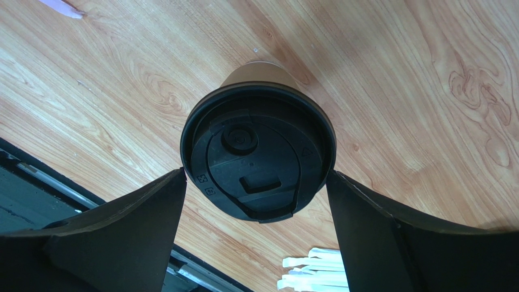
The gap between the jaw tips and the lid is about 1.0 inches.
